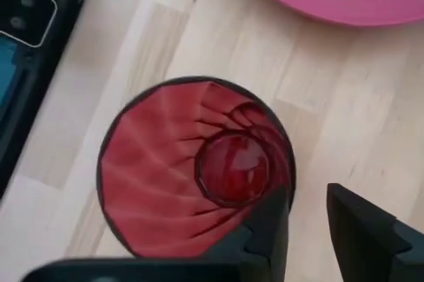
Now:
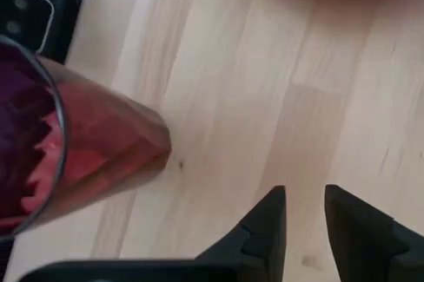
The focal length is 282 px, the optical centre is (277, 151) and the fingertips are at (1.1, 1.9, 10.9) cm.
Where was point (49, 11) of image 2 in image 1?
[53, 9]
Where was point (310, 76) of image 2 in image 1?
[292, 94]
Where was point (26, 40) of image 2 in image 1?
[27, 36]
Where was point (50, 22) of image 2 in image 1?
[52, 20]
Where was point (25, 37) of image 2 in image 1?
[26, 32]
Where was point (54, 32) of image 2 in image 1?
[55, 29]
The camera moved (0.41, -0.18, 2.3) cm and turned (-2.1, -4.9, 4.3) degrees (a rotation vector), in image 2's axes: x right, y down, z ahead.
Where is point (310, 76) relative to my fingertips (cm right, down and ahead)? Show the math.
In image 1: (292, 94)
Lens distortion: small
With the camera's turn undone = (292, 94) rotated by (2.1, 4.9, -4.3) degrees = (312, 81)
Shift in y = 81 − 76 = 5 px, too small to triangulate
Depth ≈ 21.1 cm
Right of the camera = (x − centre x) × depth / focal length = (310 − 277) × 21.1 / 282 = 2.5 cm
Down from the camera = (y − centre y) × depth / focal length = (76 − 151) × 21.1 / 282 = -5.6 cm
From the fingertips = (right, down, depth) − fingertips = (2.5, -5.6, 21.1) − (1.1, 1.9, 10.9) = (1.4, -7.5, 10.2) cm
Between the fingers? no
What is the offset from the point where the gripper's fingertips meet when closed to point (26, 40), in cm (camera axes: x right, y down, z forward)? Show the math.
In image 1: (27, 36)
Lens distortion: small
With the camera's turn undone = (27, 36) rotated by (2.1, 4.9, -4.3) degrees = (56, 49)
Shift in x = 56 − 26 = 30 px
Pixels from centre = 56 − 277 = -221 px
Depth = (focal length × move right − pixels from centre × move ahead) / shift = (282 × 0.41 − (-221) × 2.3) / 30 = (115.62 − (-508.3)) / 30 = 623.92 / 30 = 20.8 cm
Right of the camera ≈ -18.7 cm
Down from the camera ≈ -8.3 cm
From the fingertips = (right, down, depth) − fingertips = (-18.7, -8.3, 20.8) − (1.1, 1.9, 10.9) = (-19.8, -10.2, 9.9) cm
Between the fingers? no
